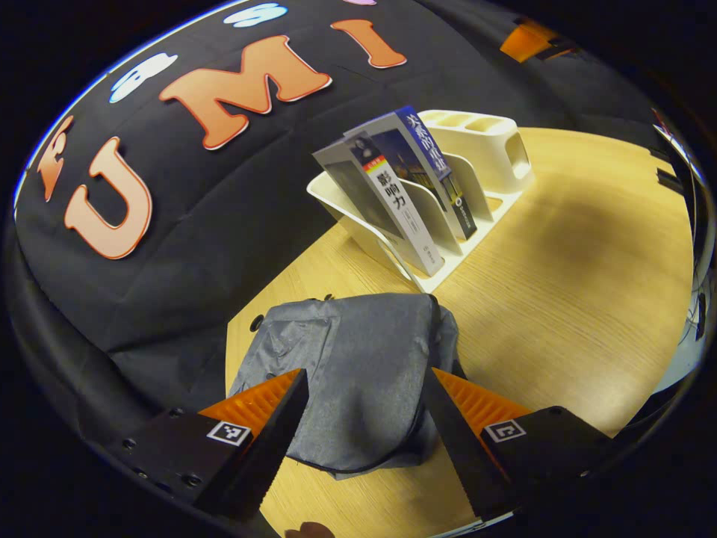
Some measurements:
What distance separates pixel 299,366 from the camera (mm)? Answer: 312 mm
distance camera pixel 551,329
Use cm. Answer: 19.9 cm
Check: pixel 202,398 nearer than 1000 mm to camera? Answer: Yes
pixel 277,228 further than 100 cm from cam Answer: No
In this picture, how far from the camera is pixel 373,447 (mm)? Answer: 166 mm
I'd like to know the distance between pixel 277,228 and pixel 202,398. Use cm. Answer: 71.5 cm
